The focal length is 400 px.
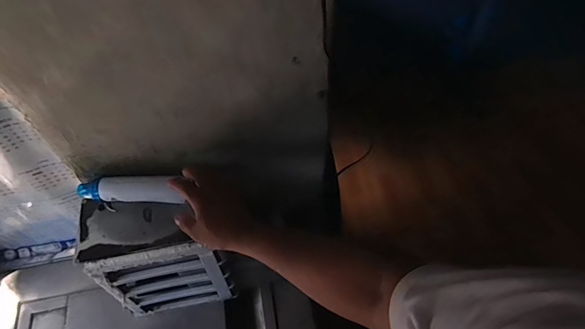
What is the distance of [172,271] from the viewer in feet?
2.31

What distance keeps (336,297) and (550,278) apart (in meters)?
0.24

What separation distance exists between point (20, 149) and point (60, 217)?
0.21m

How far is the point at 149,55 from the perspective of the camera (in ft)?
1.61

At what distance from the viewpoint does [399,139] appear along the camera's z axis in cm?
156.5

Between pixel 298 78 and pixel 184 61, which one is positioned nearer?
pixel 184 61

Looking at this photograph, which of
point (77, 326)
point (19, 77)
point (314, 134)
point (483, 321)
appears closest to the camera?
point (483, 321)

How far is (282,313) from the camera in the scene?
80.4 cm

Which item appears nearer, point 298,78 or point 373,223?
point 298,78

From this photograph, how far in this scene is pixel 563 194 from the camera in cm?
148.9

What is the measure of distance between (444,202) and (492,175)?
9.62 inches

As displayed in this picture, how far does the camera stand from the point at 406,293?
1.194 ft

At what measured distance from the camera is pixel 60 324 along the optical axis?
2.661 ft

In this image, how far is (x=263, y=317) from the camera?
2.690ft

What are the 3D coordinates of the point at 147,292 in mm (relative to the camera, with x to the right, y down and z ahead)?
(-272, 240, 747)

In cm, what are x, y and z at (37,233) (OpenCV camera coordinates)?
(-55.7, 15.1, 86.9)

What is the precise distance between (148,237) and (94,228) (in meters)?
0.10

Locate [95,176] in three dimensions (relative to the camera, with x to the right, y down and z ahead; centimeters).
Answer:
(-32.7, 2.1, 66.1)

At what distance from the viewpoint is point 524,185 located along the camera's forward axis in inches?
60.82

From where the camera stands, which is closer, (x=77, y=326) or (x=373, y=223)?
(x=77, y=326)

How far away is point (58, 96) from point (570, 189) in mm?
1645

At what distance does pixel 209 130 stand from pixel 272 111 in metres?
0.11

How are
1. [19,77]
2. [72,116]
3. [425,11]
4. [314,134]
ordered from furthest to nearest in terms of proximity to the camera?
[425,11]
[314,134]
[72,116]
[19,77]
